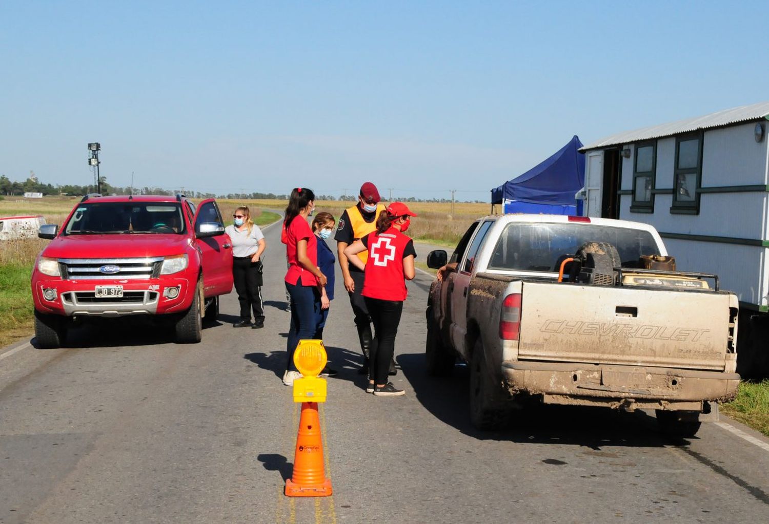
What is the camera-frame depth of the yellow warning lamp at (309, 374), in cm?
534.4
